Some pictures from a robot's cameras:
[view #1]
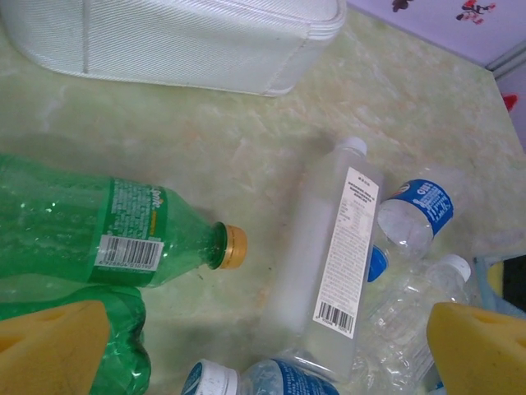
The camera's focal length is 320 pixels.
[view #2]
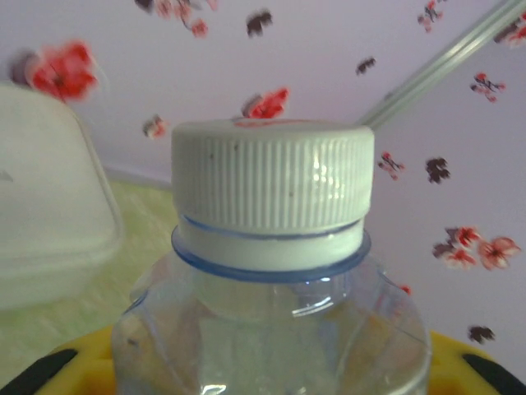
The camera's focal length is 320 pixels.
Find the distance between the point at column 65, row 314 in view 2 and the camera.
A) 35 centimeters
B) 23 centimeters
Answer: A
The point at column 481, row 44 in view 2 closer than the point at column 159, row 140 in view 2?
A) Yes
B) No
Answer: B
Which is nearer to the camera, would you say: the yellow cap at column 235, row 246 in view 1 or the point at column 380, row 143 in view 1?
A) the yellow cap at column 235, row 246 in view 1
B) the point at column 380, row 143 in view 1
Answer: A
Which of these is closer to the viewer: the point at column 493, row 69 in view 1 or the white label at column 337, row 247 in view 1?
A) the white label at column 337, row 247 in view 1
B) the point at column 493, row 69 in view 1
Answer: A
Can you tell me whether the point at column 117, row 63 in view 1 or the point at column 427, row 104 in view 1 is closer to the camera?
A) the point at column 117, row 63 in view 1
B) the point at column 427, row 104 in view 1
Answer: A
